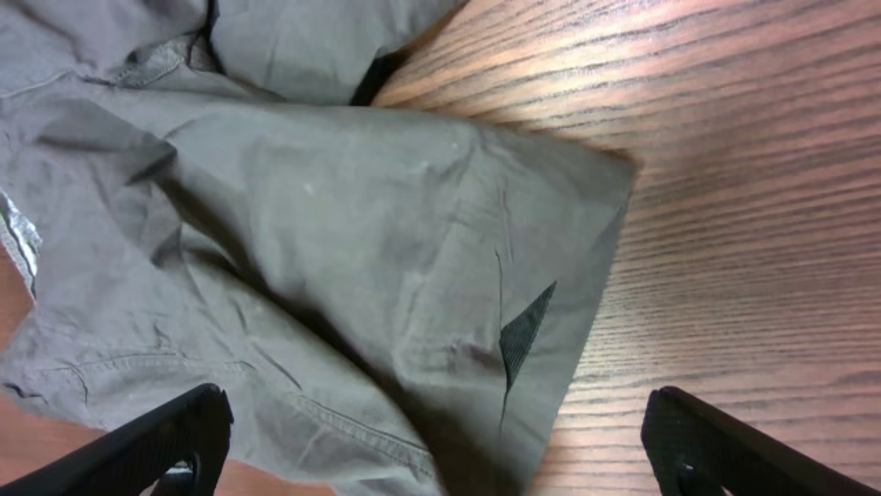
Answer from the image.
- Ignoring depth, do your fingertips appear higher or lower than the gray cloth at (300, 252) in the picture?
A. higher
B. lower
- B.
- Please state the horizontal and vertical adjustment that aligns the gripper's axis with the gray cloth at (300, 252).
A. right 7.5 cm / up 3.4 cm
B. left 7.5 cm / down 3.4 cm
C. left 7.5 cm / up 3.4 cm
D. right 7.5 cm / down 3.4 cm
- B.
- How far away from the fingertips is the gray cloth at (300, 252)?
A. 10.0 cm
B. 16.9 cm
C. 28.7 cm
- B.
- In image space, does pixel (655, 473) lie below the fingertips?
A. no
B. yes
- B.
